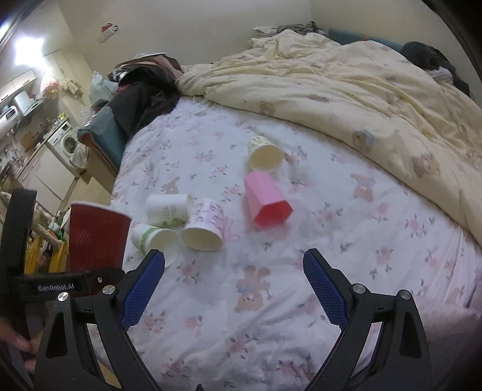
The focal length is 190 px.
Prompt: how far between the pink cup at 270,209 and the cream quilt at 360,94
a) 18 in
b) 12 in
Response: a)

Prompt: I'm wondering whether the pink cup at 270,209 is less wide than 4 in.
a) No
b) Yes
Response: b)

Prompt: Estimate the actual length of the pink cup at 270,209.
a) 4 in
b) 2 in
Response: a)

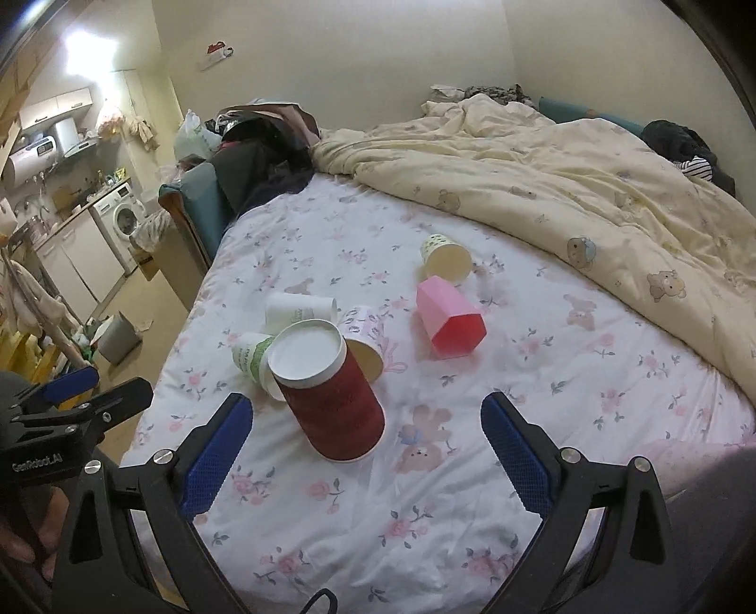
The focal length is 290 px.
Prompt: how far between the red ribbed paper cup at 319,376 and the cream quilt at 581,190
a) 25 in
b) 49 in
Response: a)

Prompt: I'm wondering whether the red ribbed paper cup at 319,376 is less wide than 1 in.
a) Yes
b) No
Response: b)

